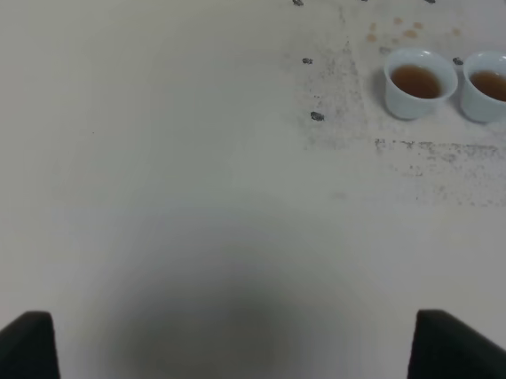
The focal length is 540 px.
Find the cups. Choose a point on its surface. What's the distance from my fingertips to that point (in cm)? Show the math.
Where the fingertips would meet: at (241, 327), depth ≈ 12.4 cm
Cups: at (418, 81), depth ≈ 47.9 cm
Forward = object depth − fingertip depth = 47.9 − 12.4 = 35.5 cm
Right of the fingertips ≈ 16.6 cm
Down from the fingertips ≈ -13.2 cm
Straight-line distance = √(forward² + right² + down²) = √(35.5² + 16.6² + (-13.2)²) = 41.4 cm
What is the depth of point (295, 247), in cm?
39.2
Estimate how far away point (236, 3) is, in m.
0.54
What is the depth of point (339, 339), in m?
0.36
